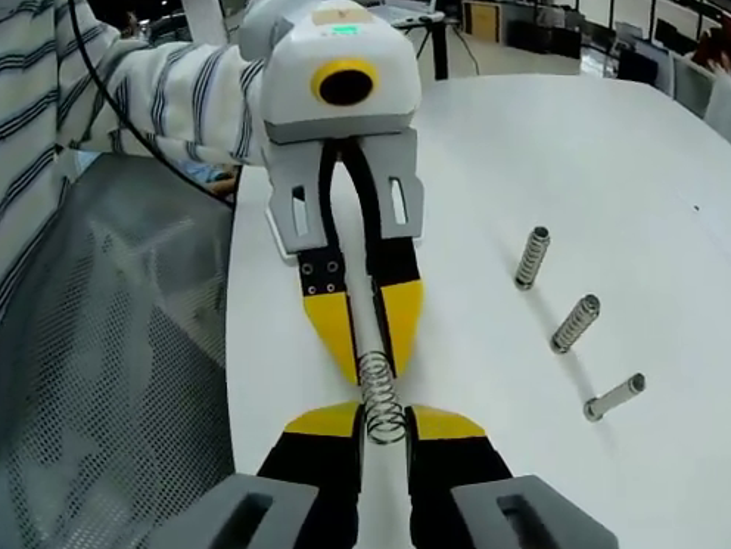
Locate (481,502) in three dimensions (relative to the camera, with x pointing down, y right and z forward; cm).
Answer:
(4.8, 2.3, 4.9)

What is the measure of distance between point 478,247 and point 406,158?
0.134 metres

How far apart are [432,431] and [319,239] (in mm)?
100

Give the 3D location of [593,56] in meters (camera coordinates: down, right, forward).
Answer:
(-2.967, 3.059, 2.601)

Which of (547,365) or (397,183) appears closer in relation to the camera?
(397,183)

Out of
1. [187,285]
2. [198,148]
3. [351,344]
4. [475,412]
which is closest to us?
[351,344]

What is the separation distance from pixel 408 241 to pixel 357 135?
0.063 metres

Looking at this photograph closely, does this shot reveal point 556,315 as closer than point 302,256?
No

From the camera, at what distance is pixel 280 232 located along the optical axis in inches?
5.86

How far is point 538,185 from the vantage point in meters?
0.300

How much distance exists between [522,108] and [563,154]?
15.4cm

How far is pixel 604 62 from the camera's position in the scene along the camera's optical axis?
2.497 metres

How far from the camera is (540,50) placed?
3.022 meters

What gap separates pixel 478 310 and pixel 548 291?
0.211 ft

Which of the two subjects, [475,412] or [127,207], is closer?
[475,412]

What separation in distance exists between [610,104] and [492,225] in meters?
0.540

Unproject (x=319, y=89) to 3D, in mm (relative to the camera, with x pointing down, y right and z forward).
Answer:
(-76, -20, 112)

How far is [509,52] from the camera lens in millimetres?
3049

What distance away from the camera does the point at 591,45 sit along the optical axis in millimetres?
2654

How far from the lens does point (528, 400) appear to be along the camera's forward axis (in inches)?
6.90

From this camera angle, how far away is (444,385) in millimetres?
194

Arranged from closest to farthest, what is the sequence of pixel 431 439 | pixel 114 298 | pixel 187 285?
pixel 431 439
pixel 114 298
pixel 187 285

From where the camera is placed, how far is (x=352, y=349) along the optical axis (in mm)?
146
